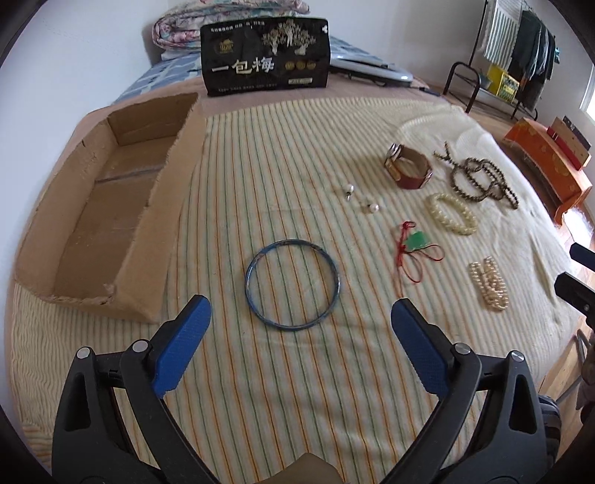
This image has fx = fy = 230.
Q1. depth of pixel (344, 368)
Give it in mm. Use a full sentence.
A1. The z-distance from the camera to pixel (344, 368) is 134 mm.

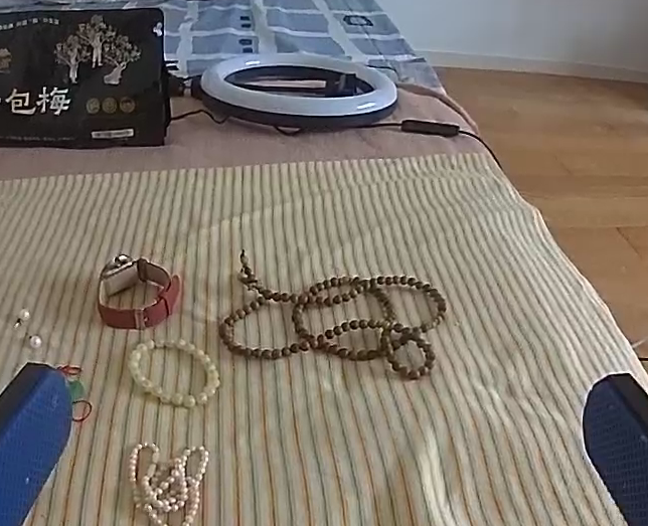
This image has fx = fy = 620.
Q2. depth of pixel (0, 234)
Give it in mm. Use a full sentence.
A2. The z-distance from the camera to pixel (0, 234) is 493 mm.

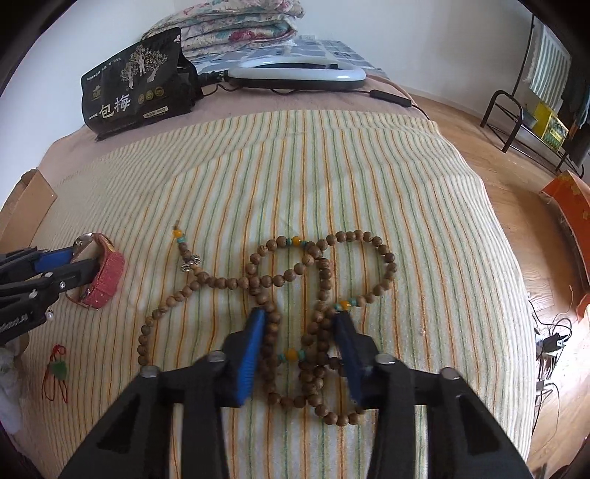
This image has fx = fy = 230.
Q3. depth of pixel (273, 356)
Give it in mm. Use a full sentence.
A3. The z-distance from the camera to pixel (273, 356) is 108 mm.

